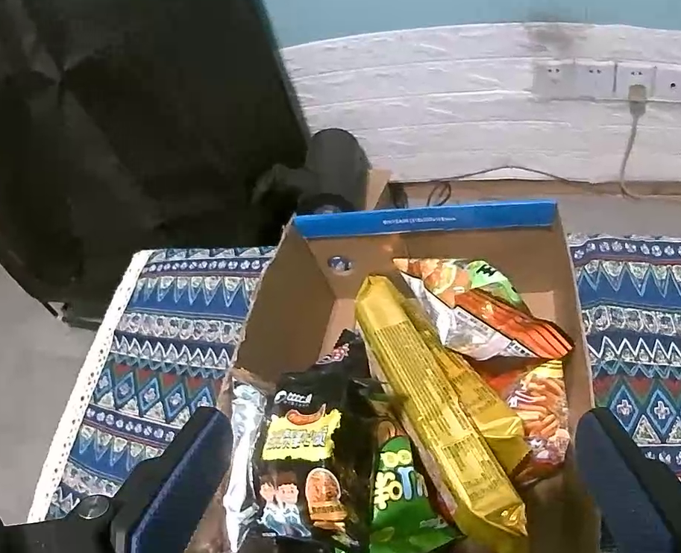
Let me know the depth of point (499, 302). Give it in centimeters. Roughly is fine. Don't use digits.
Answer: twenty-seven centimetres
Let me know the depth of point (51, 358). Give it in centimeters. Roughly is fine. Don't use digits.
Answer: one hundred fourteen centimetres
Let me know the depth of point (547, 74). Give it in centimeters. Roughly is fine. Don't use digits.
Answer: seventy-six centimetres
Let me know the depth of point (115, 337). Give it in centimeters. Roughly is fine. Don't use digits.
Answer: fifty-one centimetres
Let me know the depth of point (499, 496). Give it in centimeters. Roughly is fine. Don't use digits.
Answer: twenty-two centimetres
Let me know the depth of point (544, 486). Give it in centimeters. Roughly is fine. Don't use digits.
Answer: twenty-eight centimetres
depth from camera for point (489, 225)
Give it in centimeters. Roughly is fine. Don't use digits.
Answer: thirty-four centimetres
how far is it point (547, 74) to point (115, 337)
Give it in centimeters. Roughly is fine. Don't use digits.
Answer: eighty-six centimetres
